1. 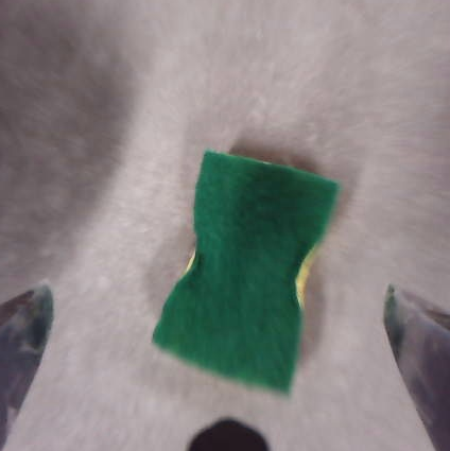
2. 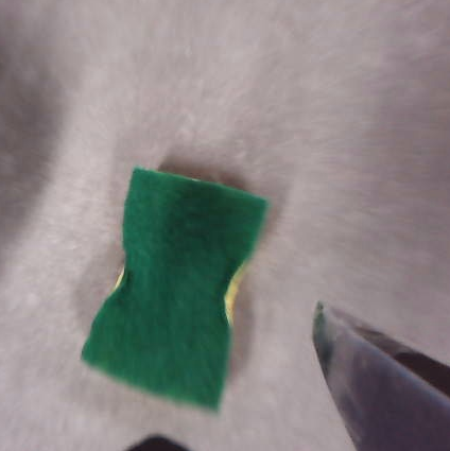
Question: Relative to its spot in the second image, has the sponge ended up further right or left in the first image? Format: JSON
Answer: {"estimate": "right"}

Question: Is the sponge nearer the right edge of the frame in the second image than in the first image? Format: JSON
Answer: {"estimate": "no"}

